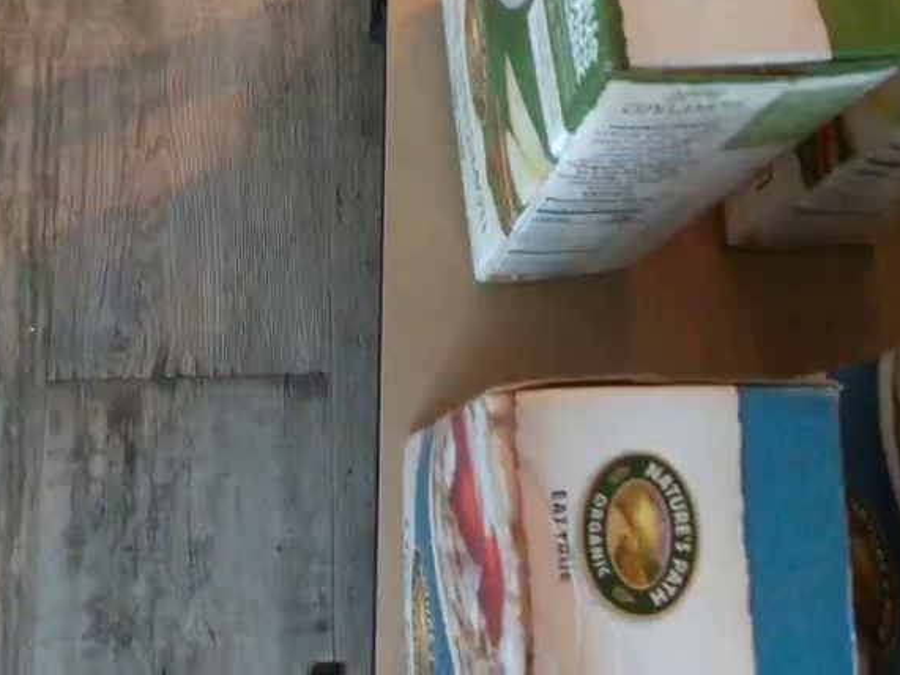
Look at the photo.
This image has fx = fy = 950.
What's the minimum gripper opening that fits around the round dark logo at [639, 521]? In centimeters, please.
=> Roughly 2.1 centimeters.
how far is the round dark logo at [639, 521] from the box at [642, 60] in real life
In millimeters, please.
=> That's roughly 87 millimeters.
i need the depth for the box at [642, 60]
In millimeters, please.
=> It's roughly 185 millimeters from the lens.
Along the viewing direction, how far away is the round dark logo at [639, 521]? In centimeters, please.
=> 17.3 centimeters, roughly.
